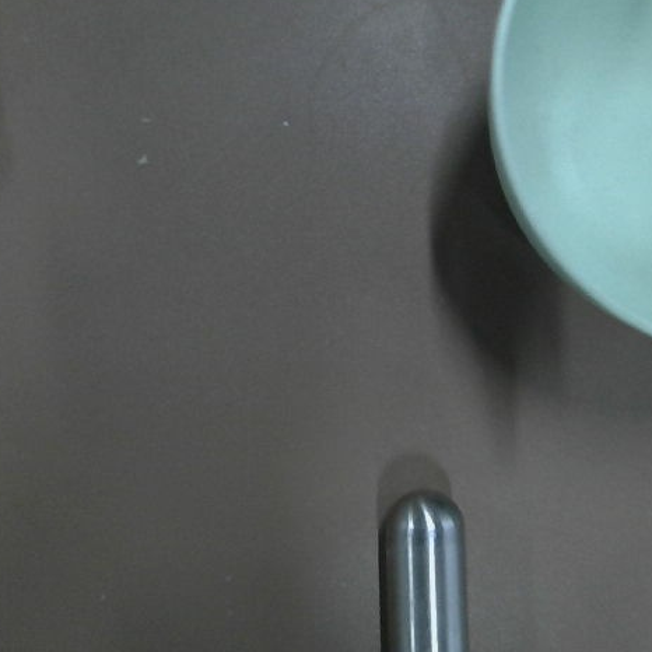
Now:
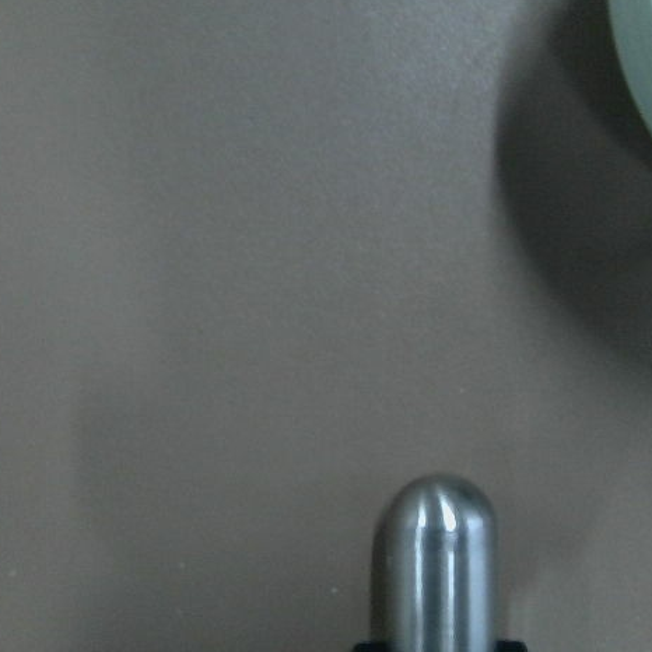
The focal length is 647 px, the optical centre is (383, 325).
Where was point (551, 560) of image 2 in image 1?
[502, 546]
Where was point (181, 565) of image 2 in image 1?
[228, 578]
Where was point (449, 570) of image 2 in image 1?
[431, 559]
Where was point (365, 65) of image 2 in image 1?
[331, 195]
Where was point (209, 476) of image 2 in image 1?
[243, 510]
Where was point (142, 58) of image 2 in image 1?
[164, 205]
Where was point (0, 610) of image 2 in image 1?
[96, 625]
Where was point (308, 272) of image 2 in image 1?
[303, 352]
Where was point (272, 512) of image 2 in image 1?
[292, 532]
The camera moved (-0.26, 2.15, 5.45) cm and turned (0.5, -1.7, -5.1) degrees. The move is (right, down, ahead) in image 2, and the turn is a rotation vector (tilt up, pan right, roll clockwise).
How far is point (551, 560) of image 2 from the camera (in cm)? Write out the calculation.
Match in image 1: (502, 546)
Lens distortion: small
With the camera's turn undone = (502, 546) rotated by (-0.5, 1.7, 5.1) degrees = (502, 564)
Shift in x = 502 - 551 = -49 px
Pixels from centre = 502 - 383 = 119 px
Depth = (focal length · move right - pixels from centre · move ahead) / shift = (647 · (-0.26) - 119 · 5.45) / (-49) = (-168.22 - 648.55) / (-49) = -816.77 / (-49) = 16.7 cm
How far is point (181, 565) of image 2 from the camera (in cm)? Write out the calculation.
Match in image 1: (228, 578)
Lens distortion: small
With the camera's turn undone = (228, 578) rotated by (-0.5, 1.7, 5.1) degrees = (226, 569)
Shift in x = 226 - 181 = 45 px
Pixels from centre = 226 - 383 = -157 px
Depth = (focal length · move right - pixels from centre · move ahead) / shift = (647 · (-0.26) - (-157) · 5.45) / 45 = (-168.22 - (-855.65)) / 45 = 687.43 / 45 = 15.3 cm
